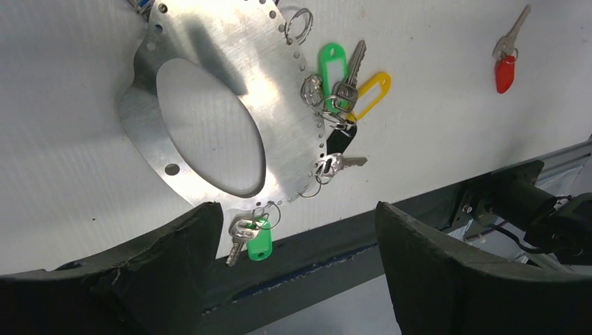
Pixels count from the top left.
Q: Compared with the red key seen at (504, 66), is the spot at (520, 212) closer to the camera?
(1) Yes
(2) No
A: (2) No
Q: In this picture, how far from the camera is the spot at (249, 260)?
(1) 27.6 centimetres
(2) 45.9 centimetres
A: (1) 27.6 centimetres
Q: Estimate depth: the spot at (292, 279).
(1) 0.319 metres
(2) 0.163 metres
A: (1) 0.319 metres
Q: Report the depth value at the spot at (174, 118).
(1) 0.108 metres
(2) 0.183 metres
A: (2) 0.183 metres
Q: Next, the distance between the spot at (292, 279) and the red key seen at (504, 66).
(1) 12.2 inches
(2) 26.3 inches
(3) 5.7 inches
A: (1) 12.2 inches
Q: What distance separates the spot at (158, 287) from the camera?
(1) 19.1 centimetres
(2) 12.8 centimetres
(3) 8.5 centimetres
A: (3) 8.5 centimetres
